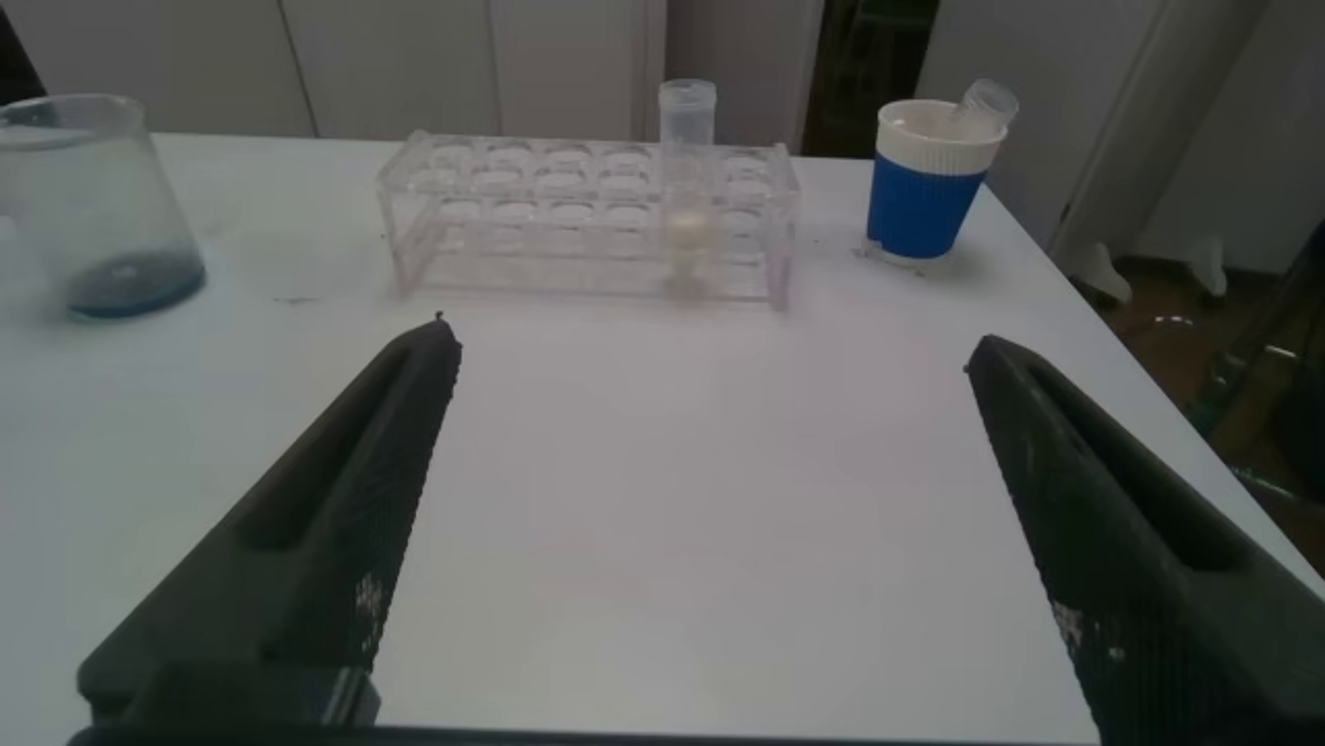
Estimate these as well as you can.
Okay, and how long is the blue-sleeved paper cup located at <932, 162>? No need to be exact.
Approximately 104 millimetres.
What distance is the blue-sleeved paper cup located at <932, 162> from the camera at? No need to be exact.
Approximately 404 millimetres.
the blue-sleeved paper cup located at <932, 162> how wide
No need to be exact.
Approximately 66 millimetres.
